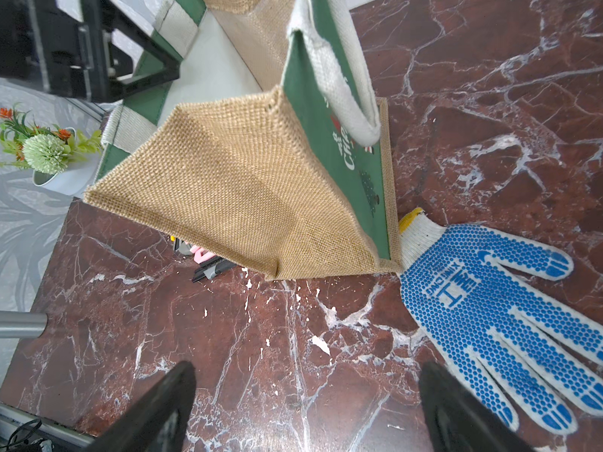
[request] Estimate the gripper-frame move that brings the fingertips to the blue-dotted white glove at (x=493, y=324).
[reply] right by 18.4 centimetres, down by 10.2 centimetres, forward by 12.2 centimetres
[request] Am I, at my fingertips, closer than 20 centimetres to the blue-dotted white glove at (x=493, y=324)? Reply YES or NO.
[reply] NO
